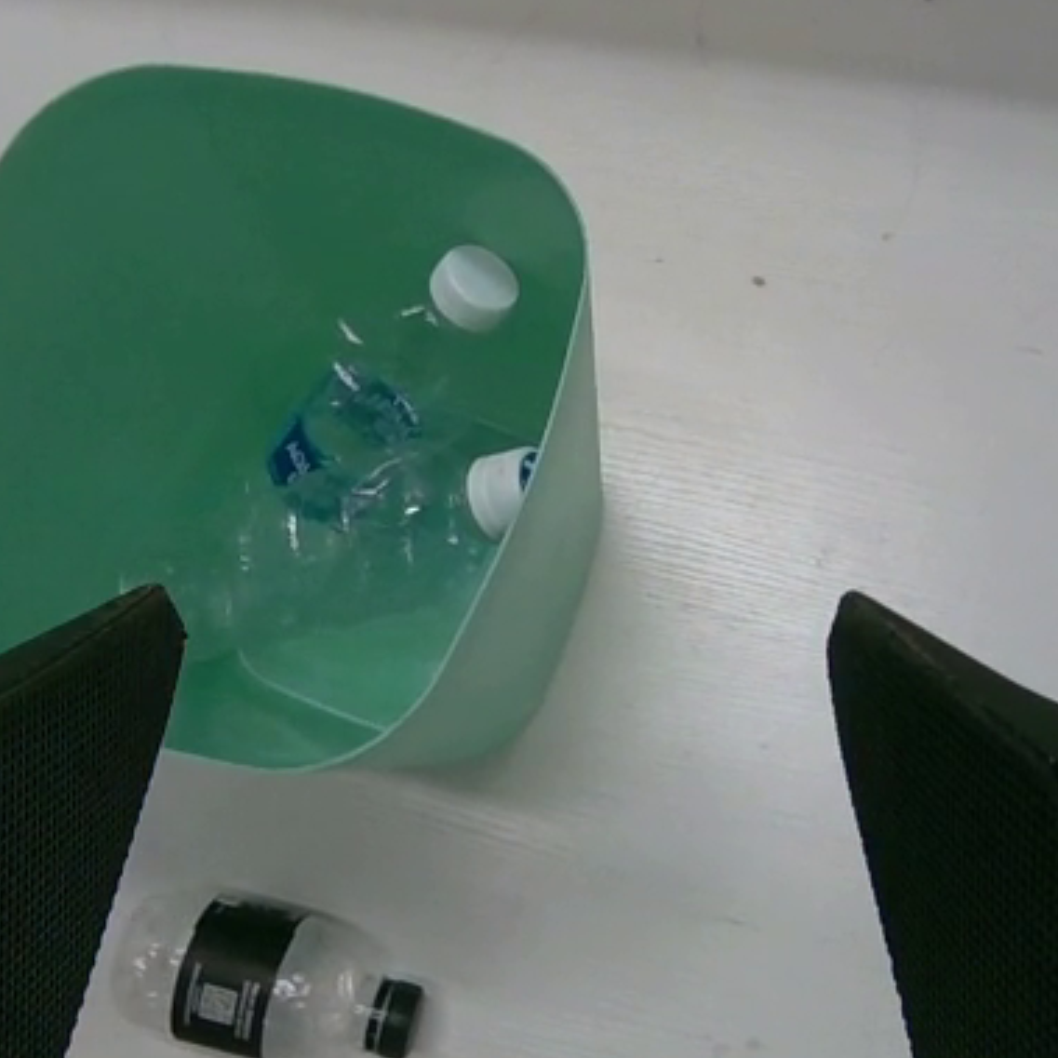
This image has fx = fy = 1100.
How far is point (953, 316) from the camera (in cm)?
57.5
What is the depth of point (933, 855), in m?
0.108
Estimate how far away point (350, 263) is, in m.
0.436
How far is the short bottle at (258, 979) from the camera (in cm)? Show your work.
True size ≈ 13.3 cm
Edge pixels: (125, 943), (416, 1023)
Size in pixels = √((416 - 125)² + (1023 - 943)²) = 302 px
Depth = focal length × true size / size in pixels = 1100 × 13.3 / 302 = 48.4 cm
